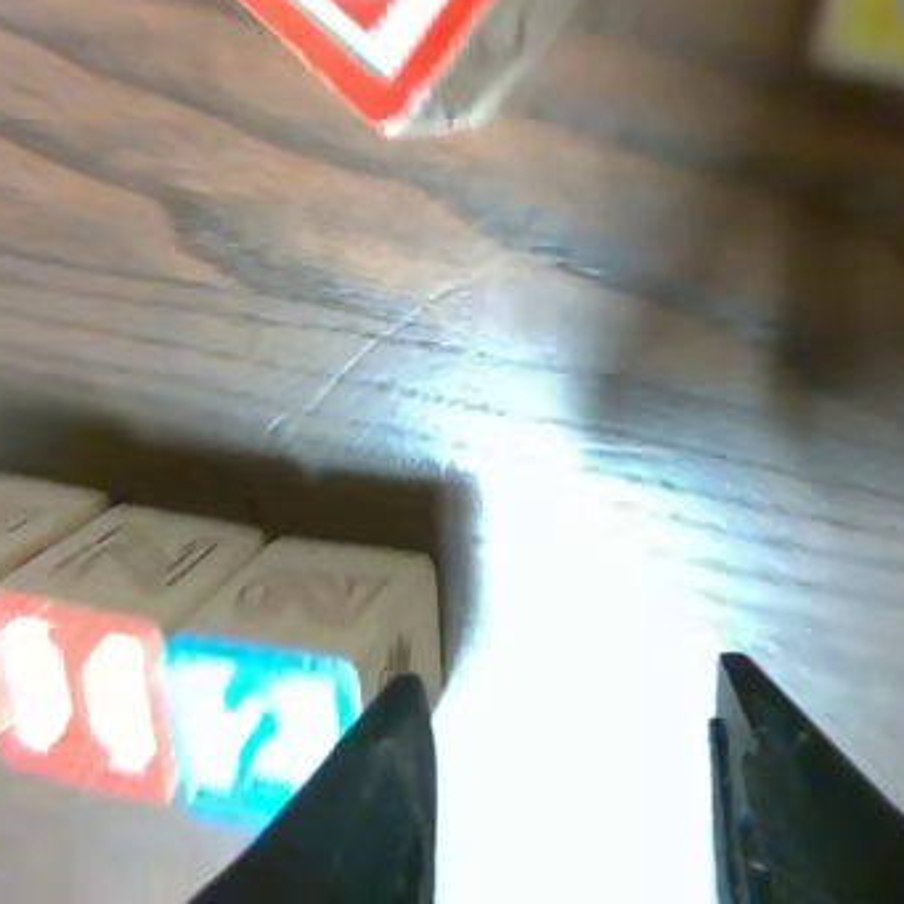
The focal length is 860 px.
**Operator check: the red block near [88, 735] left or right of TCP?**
The red block near [88, 735] lies to the gripper's left.

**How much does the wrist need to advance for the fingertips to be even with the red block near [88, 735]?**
The approach depth from the fingertips to the red block near [88, 735] is about 0.9 inches.

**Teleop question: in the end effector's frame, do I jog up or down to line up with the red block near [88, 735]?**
For pointing at the red block near [88, 735], the required vertical shift in the tool frame is down.

